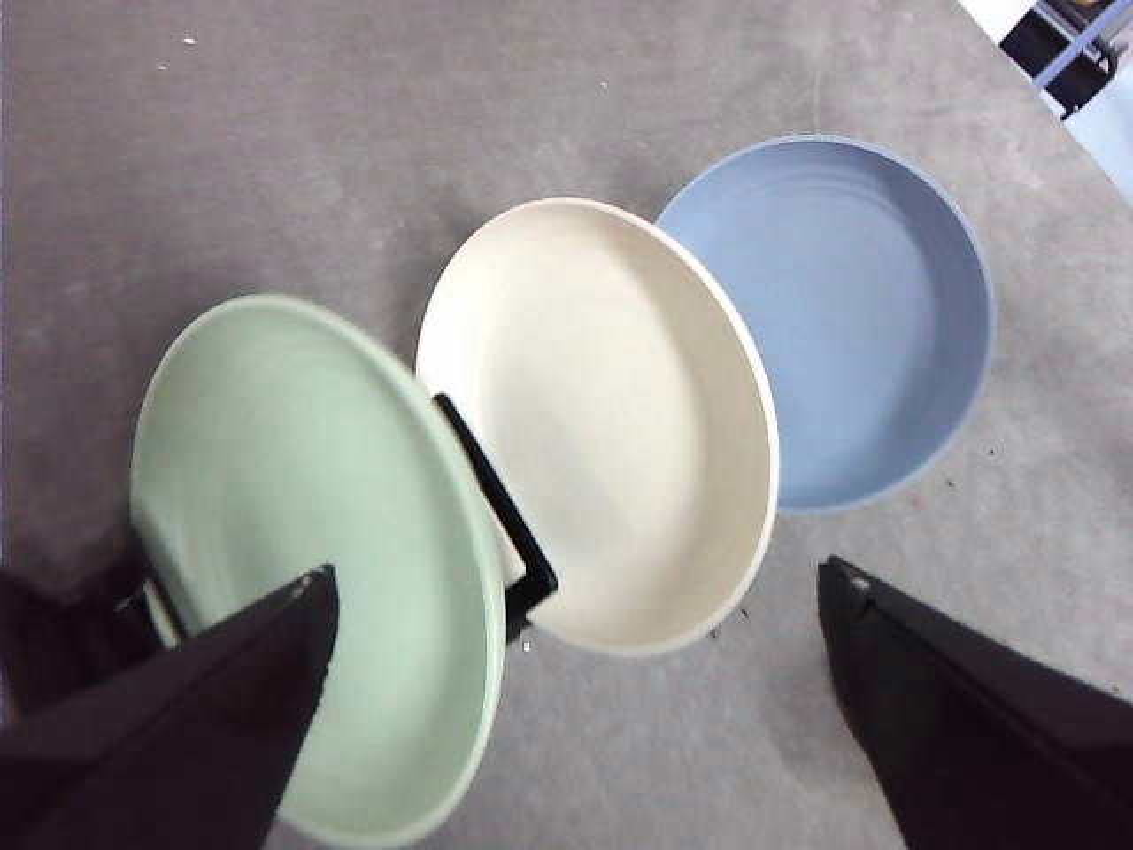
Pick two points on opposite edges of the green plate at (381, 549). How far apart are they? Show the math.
Real size ≈ 19.5 cm
Opposite edges: (210, 313), (456, 804)
Size in pixels = √((456 − 210)² + (804 − 313)²) = 549 px
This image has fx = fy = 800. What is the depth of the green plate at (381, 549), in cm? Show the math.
Depth = focal length × real size ÷ size in pixels = 800 × 19.5 ÷ 549 = 28.4 cm
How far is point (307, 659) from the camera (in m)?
0.117
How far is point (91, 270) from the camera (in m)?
0.433
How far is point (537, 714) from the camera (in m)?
0.403
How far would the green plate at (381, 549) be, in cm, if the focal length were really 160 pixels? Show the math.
Depth = focal length × real size ÷ size in pixels = 160 × 19.5 ÷ 549 = 5.7 cm
